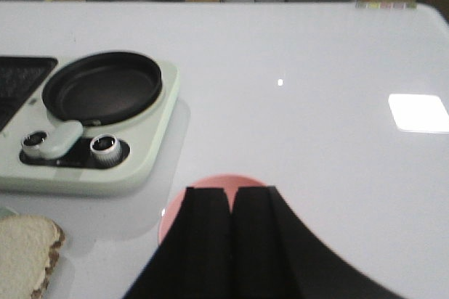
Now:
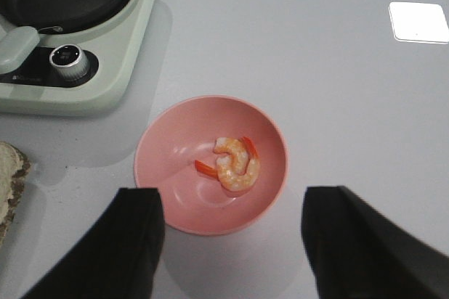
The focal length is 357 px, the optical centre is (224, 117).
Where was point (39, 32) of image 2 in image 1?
[83, 125]
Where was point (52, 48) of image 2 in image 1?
[91, 138]
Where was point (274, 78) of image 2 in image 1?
[278, 161]
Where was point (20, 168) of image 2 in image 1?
[57, 239]
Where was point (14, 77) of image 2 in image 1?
[57, 161]
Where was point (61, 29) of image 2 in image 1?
[99, 122]
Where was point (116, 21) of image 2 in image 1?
[145, 115]
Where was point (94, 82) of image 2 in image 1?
[125, 165]
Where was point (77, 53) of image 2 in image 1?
[113, 141]
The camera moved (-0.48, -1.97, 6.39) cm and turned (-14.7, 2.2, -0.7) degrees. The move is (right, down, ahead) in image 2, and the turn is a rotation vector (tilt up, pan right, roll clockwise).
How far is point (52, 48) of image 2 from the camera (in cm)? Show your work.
Same point in image 1: (91, 138)
Lens distortion: small
Without the rotation = (91, 138) rotated by (14.7, -2.2, 0.7) degrees = (73, 43)
Parallax in x = 73 - 52 = 21 px
Pixels from centre = 73 - 224 = -151 px
Depth = (focal length · move right - pixels from centre · move ahead) / parallax = (357 · (-0.48) - (-151) · 6.39) / 21 = (-171.36 - (-964.89)) / 21 = 793.53 / 21 = 37.8 cm
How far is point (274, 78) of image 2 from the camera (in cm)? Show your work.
Same point in image 1: (278, 161)
Lens distortion: small
Without the rotation = (278, 161) rotated by (14.7, -2.2, 0.7) degrees = (264, 69)
Parallax in x = 264 - 274 = -10 px
Pixels from centre = 264 - 224 = 40 px
Depth = (focal length · move right - pixels from centre · move ahead) / parallax = (357 · (-0.48) - 40 · 6.39) / (-10) = (-171.36 - 255.6) / (-10) = -426.96 / (-10) = 42.7 cm
